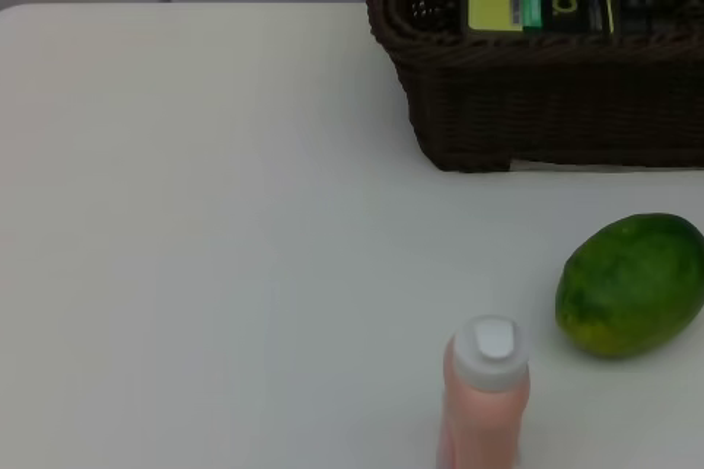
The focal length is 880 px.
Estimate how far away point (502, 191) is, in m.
0.535
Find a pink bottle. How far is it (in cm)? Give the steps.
Pixel: (483, 423)
Endpoints: (442, 417), (521, 422)
Size in pixels = √((521 - 442)² + (422 - 417)²) = 79 px
Physical size ≈ 3.1 cm
Distance = focal length × physical size / size in pixels = 880 × 3.1 / 79 = 34.5 cm
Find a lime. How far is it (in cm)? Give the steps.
Pixel: (634, 284)
Endpoints: (567, 338), (699, 233)
Size in pixels = √((699 - 567)² + (338 - 233)²) = 169 px
Physical size ≈ 7.9 cm
Distance = focal length × physical size / size in pixels = 880 × 7.9 / 169 = 41.1 cm
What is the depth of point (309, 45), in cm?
63.0
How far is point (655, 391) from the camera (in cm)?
44.4
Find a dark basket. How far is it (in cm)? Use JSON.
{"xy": [623, 117], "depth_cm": 49.9}
